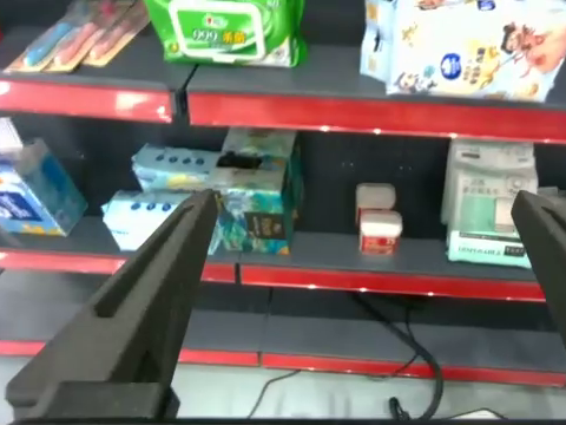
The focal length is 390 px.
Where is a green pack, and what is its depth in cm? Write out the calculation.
Pixel: (232, 31)
Endpoints: (158, 33), (298, 33)
Apparent size = 298 - 158 = 140 px
Actual size ~ 18.2 cm
Depth = focal length * actual size / apparent size = 390 * 18.2 / 140 = 50.7 cm
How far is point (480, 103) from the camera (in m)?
0.485
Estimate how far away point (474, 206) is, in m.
0.795
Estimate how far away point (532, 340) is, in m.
1.092
